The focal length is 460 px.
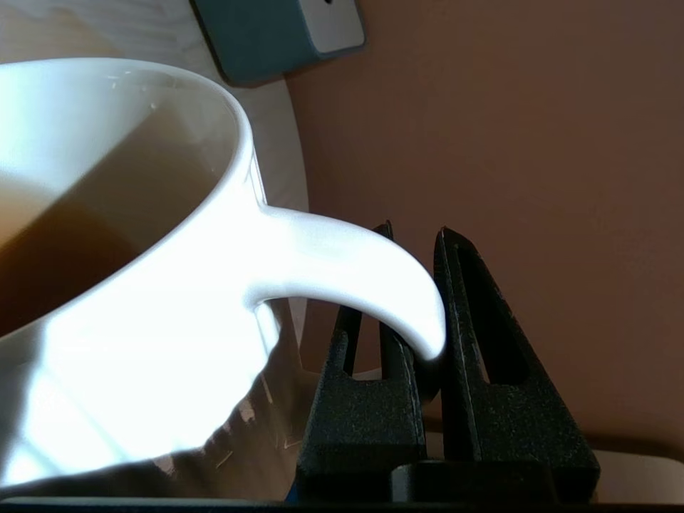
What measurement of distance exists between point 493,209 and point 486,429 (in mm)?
404

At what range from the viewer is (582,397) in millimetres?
493

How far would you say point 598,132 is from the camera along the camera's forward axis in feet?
1.221

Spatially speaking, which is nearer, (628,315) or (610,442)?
(628,315)

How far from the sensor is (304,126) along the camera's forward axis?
504mm

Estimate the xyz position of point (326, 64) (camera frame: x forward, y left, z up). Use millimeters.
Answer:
(464, 15, 193)

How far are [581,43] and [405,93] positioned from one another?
0.157m

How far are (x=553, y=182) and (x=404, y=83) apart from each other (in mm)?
168

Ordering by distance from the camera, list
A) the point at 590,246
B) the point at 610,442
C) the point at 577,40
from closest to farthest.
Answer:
1. the point at 577,40
2. the point at 590,246
3. the point at 610,442

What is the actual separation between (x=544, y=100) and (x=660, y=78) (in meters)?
0.087

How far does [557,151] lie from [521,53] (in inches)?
3.56

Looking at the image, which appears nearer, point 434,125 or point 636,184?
point 636,184

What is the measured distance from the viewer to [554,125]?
386mm

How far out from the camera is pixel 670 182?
36.1cm

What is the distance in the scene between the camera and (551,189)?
411 mm

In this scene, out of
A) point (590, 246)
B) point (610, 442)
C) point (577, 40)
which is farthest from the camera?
point (610, 442)

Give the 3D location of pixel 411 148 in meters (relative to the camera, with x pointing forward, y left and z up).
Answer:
(0.459, -0.070, 0.109)

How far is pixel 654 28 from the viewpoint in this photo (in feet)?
1.062

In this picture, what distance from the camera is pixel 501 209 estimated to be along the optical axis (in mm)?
442

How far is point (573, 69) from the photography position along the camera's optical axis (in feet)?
1.183

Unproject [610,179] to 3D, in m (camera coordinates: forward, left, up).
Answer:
(0.383, -0.237, 0.068)

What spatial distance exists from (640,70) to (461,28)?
149 mm
